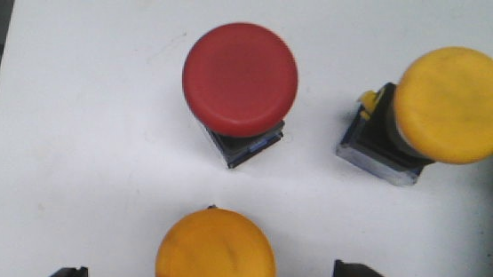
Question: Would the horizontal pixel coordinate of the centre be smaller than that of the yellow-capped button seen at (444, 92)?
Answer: yes

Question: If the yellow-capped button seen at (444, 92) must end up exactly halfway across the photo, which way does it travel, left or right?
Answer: left

